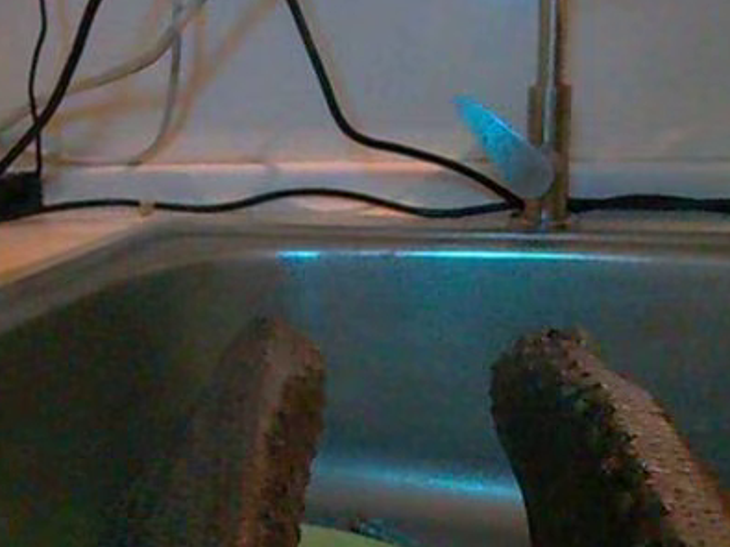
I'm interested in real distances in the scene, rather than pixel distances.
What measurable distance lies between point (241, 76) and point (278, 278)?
168 mm

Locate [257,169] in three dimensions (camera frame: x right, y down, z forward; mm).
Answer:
(-81, -78, 562)

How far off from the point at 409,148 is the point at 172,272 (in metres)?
0.17

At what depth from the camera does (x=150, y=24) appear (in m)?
0.54

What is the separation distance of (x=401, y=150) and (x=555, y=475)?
1.371 ft

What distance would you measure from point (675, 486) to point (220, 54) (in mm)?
524

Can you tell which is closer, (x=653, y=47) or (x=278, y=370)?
(x=278, y=370)

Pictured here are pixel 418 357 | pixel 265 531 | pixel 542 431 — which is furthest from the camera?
pixel 418 357

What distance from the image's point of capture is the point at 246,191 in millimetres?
566

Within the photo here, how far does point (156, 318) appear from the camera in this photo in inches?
17.15

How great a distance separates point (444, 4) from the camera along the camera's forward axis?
1.608ft

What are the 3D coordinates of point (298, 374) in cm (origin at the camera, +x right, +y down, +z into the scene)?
(-0.8, 1.2, 9.0)

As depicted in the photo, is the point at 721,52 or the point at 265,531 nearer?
the point at 265,531

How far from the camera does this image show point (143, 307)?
43.0 cm

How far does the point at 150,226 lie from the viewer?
0.52 metres

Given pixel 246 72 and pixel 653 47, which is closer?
pixel 653 47

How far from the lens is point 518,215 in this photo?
49.6cm

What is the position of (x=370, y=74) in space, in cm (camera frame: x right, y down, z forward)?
(0.3, -13.6, 51.5)

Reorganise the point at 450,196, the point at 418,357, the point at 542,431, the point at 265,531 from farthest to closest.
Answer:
the point at 450,196, the point at 418,357, the point at 542,431, the point at 265,531

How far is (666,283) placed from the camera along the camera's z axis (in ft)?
1.38

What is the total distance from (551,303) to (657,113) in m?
0.16

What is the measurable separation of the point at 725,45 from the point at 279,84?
0.30 m

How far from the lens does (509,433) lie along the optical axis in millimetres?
98
